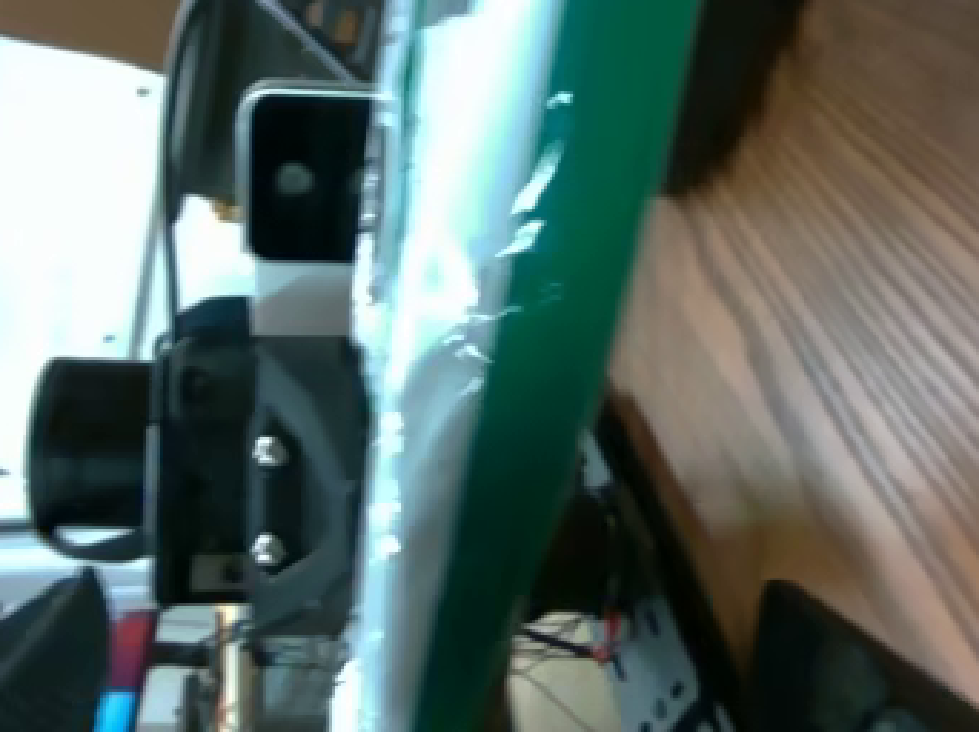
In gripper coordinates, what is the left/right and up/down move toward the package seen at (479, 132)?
0.5 centimeters right; 4.8 centimeters up
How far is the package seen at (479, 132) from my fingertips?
5.0 centimeters
